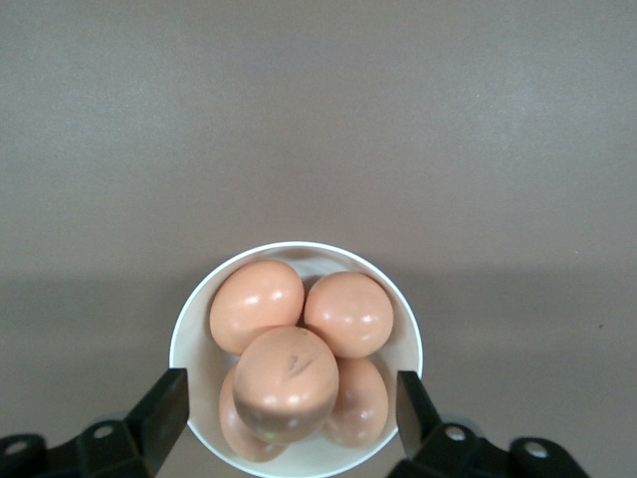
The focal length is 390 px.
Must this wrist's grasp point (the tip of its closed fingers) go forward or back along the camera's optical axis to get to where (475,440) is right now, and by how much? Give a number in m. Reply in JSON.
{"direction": "back", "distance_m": 0.060}

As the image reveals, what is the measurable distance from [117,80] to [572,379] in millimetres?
317

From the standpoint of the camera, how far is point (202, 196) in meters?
0.21

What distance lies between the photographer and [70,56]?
20.2 cm

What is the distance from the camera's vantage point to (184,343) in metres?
0.18

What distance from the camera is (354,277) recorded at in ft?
0.61

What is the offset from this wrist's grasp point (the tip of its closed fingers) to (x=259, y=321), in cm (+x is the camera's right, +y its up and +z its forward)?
(-1.8, 2.2, 1.6)

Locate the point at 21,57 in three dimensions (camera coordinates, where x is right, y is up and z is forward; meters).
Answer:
(-0.158, 0.097, 0.201)

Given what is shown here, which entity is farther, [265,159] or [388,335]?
[265,159]

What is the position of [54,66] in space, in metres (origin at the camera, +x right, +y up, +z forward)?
(-0.142, 0.093, 0.203)

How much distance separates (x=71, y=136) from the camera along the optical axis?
0.680 ft

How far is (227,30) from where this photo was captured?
204 millimetres

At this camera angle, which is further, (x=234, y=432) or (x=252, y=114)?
(x=252, y=114)

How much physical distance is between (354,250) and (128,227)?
12.8 cm

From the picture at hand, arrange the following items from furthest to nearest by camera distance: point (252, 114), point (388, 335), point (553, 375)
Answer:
point (553, 375) > point (252, 114) > point (388, 335)

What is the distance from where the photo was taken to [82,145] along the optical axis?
208mm

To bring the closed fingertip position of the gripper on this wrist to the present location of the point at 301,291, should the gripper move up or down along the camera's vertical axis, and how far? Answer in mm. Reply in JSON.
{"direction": "up", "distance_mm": 35}

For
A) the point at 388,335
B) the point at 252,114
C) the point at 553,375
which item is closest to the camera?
the point at 388,335

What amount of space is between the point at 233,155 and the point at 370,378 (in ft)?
0.45

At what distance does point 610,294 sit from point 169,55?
0.947 ft

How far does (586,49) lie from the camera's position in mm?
213

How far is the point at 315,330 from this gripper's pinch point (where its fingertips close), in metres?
0.03

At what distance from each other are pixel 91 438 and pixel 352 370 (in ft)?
0.38

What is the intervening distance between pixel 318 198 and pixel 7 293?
184 mm

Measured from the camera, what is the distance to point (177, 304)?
8.71 inches

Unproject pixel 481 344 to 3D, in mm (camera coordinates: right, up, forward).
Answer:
(96, -62, 230)

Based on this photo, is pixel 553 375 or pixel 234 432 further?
pixel 553 375
